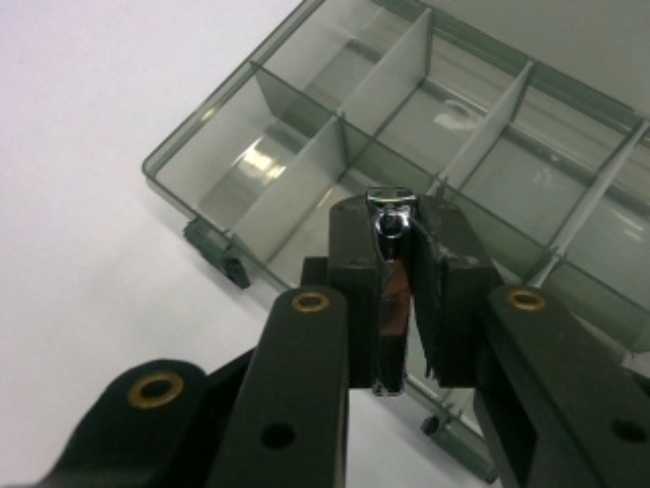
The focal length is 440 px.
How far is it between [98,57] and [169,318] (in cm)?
15.9

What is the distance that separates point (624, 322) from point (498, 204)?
0.069 meters

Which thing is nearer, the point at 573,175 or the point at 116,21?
the point at 573,175

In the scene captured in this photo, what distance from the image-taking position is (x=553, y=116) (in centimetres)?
20.1

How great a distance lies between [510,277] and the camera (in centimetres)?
18.1

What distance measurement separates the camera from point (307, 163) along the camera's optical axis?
17.5 cm

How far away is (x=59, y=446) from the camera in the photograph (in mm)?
190

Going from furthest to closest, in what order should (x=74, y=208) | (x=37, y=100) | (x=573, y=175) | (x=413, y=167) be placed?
1. (x=37, y=100)
2. (x=74, y=208)
3. (x=573, y=175)
4. (x=413, y=167)

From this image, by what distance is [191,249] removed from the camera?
0.684 ft

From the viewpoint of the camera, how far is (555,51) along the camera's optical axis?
213 mm

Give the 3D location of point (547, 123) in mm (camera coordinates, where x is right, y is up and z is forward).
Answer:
(105, 57, 201)

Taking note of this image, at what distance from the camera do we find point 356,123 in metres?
0.188

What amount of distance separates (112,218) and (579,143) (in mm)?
224

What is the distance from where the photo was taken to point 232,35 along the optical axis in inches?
9.67

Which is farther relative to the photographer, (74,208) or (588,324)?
(74,208)

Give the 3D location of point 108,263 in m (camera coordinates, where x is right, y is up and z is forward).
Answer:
(-0.100, -0.009, 0.213)

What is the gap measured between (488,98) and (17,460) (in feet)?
0.854
